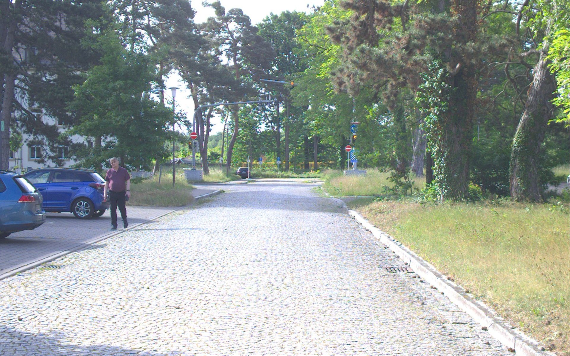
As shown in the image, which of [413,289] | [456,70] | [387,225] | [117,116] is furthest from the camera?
[117,116]

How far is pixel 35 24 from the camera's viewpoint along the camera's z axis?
53.7 m

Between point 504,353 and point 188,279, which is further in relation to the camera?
point 188,279

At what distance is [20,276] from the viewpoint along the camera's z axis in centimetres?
1505

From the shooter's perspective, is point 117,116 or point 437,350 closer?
point 437,350

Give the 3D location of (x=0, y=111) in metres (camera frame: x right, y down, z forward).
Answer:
(-14.56, -3.21, 52.37)

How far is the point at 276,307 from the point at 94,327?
86.0 inches

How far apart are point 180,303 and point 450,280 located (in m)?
4.03

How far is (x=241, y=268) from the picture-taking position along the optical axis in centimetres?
1530

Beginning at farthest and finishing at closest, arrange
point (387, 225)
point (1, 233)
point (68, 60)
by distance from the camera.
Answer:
point (68, 60) → point (387, 225) → point (1, 233)

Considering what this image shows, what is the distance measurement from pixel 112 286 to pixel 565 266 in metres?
5.68

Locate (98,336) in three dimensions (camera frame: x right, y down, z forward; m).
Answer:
(-1.66, 1.45, 9.12)

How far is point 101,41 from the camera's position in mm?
51337

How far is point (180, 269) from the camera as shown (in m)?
15.2

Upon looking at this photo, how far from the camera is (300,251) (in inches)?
725

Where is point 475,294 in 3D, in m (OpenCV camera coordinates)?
(2.23, 1.38, 11.77)

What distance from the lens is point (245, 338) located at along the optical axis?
9.10 m

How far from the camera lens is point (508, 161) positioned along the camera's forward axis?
1328 inches

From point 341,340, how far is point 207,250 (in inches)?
373

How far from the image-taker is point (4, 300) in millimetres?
12035

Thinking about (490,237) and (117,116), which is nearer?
(490,237)

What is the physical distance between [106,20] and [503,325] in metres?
42.7

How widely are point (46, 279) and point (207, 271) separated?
2.26m
